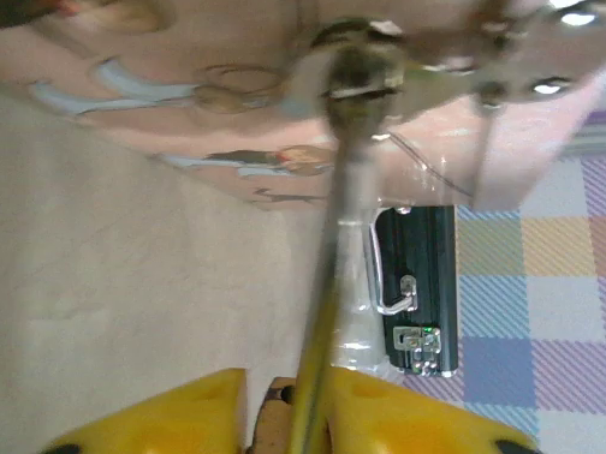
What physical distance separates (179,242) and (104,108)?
0.156 feet

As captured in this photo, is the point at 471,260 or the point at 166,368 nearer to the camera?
the point at 166,368

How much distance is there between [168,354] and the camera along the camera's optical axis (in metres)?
0.11

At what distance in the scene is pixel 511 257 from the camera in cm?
70.1

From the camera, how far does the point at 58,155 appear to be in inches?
3.15

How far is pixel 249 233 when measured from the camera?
159 mm

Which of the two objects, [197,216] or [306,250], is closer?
[197,216]

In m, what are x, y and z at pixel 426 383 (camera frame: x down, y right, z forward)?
(0.219, 0.171, 0.671)

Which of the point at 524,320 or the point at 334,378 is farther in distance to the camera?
the point at 524,320

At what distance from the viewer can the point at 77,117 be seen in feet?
0.26

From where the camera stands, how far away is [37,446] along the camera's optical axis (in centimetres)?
7.5

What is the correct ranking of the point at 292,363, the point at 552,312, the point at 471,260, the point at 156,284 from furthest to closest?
the point at 471,260 > the point at 552,312 > the point at 292,363 > the point at 156,284

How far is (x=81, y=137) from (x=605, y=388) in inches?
27.95

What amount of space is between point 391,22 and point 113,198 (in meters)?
0.07

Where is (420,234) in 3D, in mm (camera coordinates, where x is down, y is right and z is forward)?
(6, 95, 389)

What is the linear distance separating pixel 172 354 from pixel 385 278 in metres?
0.32

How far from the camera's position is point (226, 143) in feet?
0.31

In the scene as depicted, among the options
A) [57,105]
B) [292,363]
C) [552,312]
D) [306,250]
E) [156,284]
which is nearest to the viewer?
[57,105]

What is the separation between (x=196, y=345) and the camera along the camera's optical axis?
12.5cm

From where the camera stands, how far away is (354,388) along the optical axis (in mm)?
81

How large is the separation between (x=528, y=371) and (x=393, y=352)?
11.55 inches

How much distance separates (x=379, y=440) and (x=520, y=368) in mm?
659

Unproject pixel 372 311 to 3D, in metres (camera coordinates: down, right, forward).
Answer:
(0.070, 0.057, 0.397)
